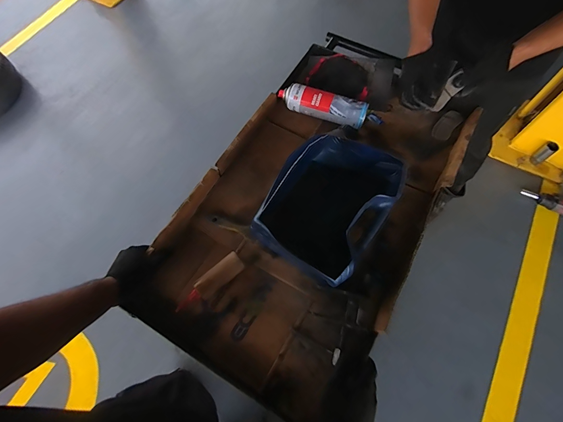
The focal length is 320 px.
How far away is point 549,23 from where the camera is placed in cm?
68.6

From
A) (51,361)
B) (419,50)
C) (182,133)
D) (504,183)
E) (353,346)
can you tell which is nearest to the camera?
(353,346)

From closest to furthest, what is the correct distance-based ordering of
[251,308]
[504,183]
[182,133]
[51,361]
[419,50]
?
[251,308] < [419,50] < [51,361] < [504,183] < [182,133]

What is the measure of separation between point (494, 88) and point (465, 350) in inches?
43.59

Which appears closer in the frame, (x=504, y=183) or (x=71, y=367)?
(x=71, y=367)

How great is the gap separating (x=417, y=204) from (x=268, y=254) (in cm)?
33.7

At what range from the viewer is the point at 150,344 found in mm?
1407

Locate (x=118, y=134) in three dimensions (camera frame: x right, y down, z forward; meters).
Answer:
(-0.984, -0.465, 1.907)

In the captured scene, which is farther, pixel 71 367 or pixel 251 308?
pixel 71 367

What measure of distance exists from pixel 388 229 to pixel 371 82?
40.6 cm

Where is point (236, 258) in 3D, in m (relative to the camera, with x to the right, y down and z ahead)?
(-0.092, 0.096, 0.644)

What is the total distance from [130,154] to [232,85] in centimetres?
77.6

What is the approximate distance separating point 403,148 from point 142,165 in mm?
1663

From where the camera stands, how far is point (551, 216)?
154.7 centimetres

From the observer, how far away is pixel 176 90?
6.657 ft

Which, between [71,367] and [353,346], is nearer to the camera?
[353,346]

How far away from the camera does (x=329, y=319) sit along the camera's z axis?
609mm

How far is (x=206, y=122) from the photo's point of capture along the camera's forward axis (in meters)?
2.022

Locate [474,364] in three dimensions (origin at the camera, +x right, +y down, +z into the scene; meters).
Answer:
(0.817, 0.650, 1.349)

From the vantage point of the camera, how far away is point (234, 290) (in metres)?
0.660

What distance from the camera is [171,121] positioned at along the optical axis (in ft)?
6.503

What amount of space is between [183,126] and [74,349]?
1327mm

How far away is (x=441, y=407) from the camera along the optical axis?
4.373 feet
